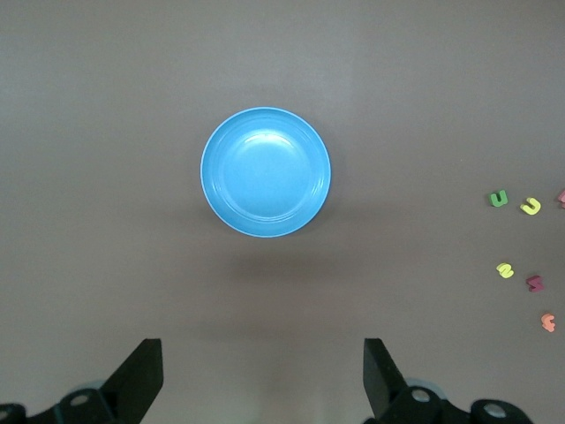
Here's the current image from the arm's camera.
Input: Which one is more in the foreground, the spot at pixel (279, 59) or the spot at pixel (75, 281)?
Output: the spot at pixel (279, 59)
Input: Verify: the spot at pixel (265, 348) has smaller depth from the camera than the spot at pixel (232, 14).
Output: nope
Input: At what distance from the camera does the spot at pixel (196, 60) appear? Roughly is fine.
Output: 509 mm
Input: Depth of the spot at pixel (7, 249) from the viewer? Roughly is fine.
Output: 580 mm
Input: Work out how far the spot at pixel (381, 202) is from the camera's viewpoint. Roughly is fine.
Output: 551 mm
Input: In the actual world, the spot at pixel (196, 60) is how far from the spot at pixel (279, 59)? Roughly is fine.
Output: 124 mm
